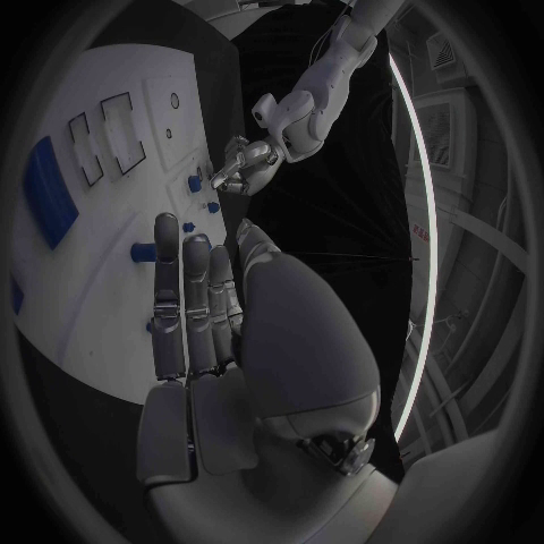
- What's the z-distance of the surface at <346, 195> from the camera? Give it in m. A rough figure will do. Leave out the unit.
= 0.82
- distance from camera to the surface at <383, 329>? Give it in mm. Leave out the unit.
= 811
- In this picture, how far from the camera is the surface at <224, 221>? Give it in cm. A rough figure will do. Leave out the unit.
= 44
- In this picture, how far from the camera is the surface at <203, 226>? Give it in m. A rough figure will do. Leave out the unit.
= 0.30
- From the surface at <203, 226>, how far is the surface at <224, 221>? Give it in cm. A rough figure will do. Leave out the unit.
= 14
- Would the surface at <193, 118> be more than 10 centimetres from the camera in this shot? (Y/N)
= Y
